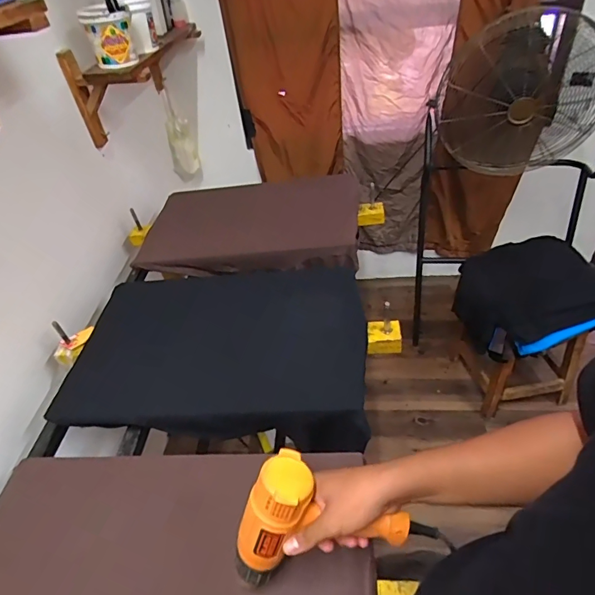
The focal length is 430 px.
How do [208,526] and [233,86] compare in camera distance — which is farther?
[233,86]

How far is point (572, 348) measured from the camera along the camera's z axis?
1.500 m

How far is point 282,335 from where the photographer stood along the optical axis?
1029 mm

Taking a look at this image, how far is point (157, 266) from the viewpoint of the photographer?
3.948 feet

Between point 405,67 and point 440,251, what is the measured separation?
917 millimetres

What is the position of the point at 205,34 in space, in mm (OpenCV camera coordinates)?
(-337, -963, 1578)

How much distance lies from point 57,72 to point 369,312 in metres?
1.505

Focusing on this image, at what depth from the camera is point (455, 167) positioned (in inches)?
65.27

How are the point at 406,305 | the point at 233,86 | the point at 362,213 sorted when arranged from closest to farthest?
the point at 362,213 < the point at 233,86 < the point at 406,305

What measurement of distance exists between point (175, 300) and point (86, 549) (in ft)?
1.899

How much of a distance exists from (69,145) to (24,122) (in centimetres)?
13.8

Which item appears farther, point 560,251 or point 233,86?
point 233,86

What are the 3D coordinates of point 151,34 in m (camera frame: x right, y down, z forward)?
(-0.417, -0.751, 1.230)

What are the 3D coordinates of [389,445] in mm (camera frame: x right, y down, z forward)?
(349, 564, 1643)

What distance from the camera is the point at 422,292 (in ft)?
7.240

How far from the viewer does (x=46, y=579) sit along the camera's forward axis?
0.587 metres

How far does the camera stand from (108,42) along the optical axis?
1089 millimetres

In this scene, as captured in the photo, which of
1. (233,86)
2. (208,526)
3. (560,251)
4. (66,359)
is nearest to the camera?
(208,526)

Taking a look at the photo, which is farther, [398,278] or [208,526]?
[398,278]

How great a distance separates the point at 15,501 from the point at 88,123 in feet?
3.349

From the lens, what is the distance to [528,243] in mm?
1521

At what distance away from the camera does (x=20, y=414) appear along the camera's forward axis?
966mm

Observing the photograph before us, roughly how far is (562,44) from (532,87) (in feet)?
0.461
